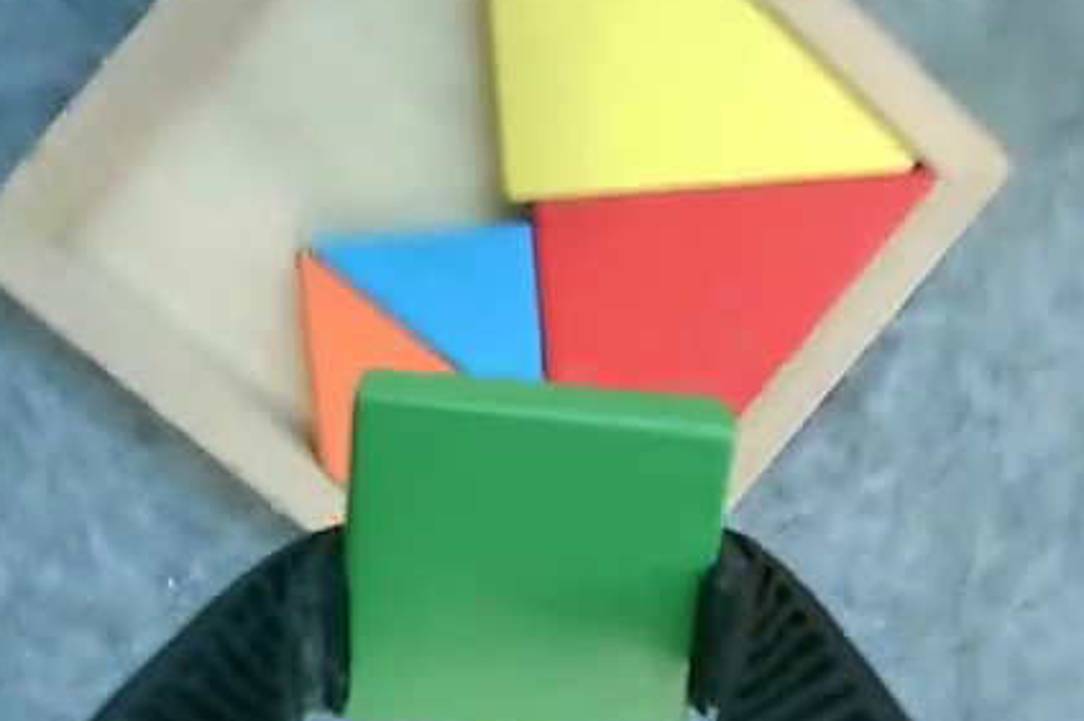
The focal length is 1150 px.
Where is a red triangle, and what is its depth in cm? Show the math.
Pixel: (673, 292)
Opposite edges: (733, 190), (751, 402)
Apparent span = sqrt((751 - 733)**2 + (402 - 190)**2) = 213 px
Physical span ~ 3.5 cm
Depth = focal length * physical span / apparent span = 1150 * 3.5 / 213 = 18.9 cm
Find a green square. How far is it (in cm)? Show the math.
Pixel: (530, 522)
Opposite edges: (348, 543), (705, 571)
Apparent span = sqrt((705 - 348)**2 + (571 - 543)**2) = 358 px
Physical span ~ 3.5 cm
Depth = focal length * physical span / apparent span = 1150 * 3.5 / 358 = 11.2 cm
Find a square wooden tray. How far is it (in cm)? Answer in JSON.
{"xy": [297, 95], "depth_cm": 18.2}
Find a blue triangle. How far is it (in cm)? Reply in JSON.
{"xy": [461, 287], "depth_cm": 18.0}
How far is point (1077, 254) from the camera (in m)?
0.205
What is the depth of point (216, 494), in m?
0.187
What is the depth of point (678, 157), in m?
0.184
